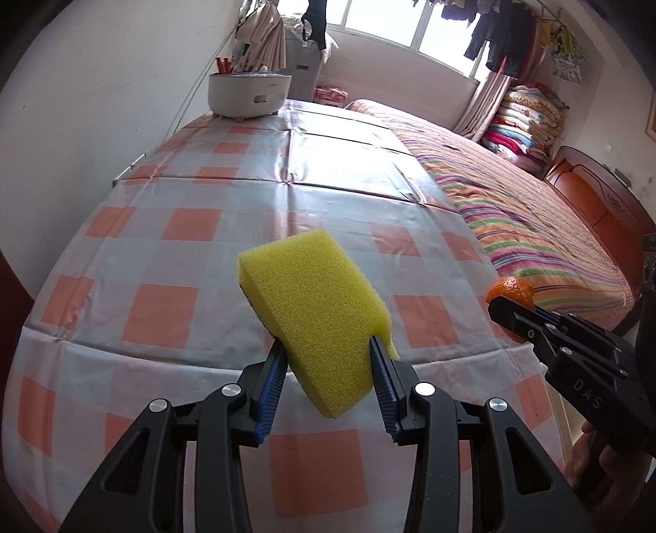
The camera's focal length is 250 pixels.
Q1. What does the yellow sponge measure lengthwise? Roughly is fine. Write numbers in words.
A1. nine centimetres

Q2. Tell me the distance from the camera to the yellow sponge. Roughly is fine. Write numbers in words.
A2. twelve centimetres

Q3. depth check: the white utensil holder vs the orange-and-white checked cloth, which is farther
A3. the white utensil holder

